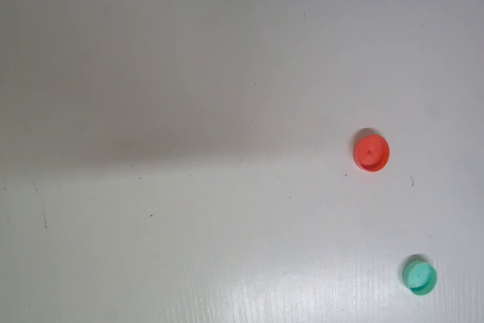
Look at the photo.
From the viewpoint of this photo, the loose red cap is 21.6 cm away.
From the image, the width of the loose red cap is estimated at 2.8 cm.
